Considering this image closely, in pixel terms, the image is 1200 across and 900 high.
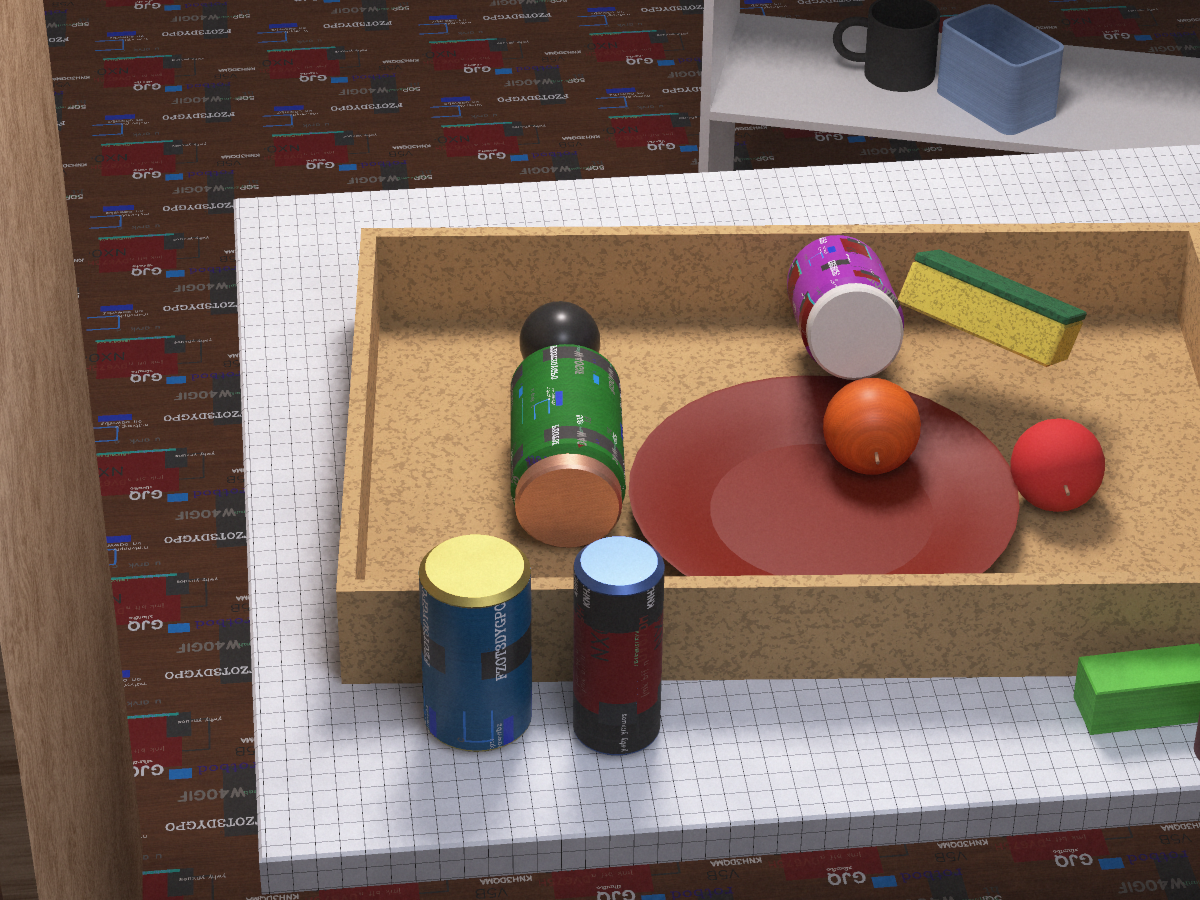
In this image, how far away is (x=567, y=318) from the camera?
208.2 cm

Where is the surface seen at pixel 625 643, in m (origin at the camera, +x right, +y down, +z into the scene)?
(0.015, 0.113, 1.757)

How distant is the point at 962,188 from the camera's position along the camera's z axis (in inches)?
91.55

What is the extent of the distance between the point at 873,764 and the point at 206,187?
1964 millimetres

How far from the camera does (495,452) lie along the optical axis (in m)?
2.050

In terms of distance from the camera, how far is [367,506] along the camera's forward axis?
1.980 meters

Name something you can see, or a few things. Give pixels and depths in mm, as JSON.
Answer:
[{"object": "can", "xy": [476, 642], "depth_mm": 1760}, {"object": "sponge", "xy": [991, 307], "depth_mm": 2009}]

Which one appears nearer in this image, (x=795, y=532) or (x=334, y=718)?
(x=334, y=718)

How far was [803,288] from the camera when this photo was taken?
2.050 metres

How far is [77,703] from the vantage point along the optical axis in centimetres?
209.6

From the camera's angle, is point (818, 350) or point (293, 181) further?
point (293, 181)

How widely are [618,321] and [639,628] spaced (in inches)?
18.28

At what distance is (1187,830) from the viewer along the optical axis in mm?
2751

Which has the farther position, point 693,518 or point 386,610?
point 693,518

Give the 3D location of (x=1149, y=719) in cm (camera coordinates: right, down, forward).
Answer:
(33.5, 16.4, 183.4)

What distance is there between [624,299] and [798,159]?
5.023 feet

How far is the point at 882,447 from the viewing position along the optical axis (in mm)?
1990

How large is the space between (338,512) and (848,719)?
0.382 m
